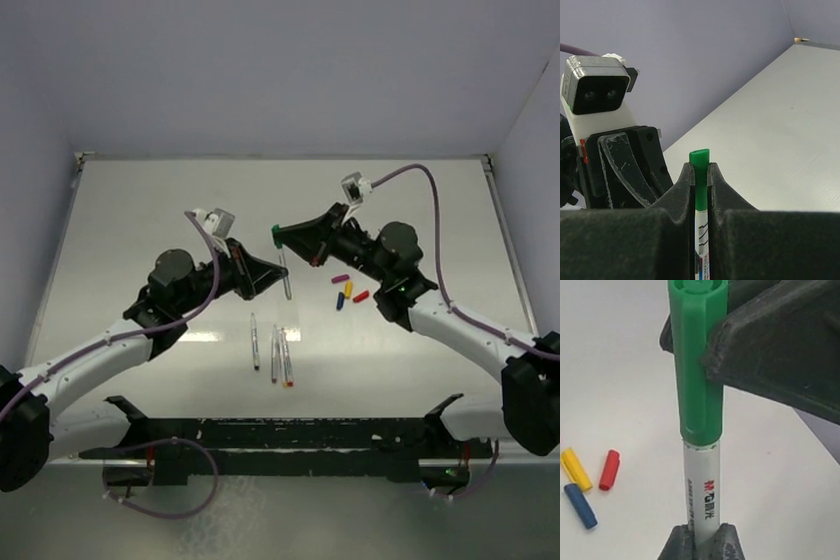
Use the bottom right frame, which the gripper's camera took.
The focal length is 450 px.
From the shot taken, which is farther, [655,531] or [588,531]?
[655,531]

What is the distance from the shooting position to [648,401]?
1.712ft

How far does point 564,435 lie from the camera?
1.389ft

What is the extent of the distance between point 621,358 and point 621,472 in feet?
0.512

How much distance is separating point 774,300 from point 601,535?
330 millimetres

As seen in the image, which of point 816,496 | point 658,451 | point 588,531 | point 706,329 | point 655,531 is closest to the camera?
point 706,329

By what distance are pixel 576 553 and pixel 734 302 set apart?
31.1 cm

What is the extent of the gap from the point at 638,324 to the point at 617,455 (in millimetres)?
221

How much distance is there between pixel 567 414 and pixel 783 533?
0.288 m

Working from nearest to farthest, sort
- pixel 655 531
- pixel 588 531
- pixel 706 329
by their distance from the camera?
1. pixel 706 329
2. pixel 588 531
3. pixel 655 531

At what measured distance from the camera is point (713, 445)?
0.390 ft

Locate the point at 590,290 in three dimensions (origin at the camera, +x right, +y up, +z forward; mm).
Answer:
(-134, 157, 570)

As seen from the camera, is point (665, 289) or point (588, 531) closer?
point (588, 531)

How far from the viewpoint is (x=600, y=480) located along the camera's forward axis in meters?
0.413

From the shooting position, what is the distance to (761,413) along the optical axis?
0.656m

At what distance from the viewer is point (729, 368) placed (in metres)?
0.099

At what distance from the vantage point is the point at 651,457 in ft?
1.556

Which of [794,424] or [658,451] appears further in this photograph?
[794,424]

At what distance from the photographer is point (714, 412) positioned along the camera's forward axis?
0.365 feet

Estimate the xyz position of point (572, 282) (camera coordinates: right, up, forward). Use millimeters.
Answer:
(-151, 163, 559)

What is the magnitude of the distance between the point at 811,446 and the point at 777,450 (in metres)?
0.095

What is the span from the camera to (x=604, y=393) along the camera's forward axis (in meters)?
0.485

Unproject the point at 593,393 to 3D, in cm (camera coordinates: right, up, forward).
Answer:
(-11.0, 2.7, 47.7)
